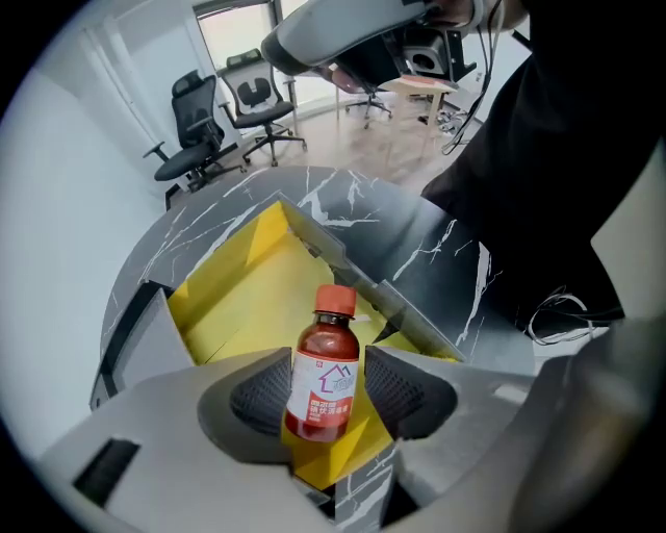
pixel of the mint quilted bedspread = not visible
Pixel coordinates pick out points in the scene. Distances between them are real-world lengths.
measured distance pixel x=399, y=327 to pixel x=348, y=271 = 6.7 cm
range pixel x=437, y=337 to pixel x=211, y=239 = 25.5 cm
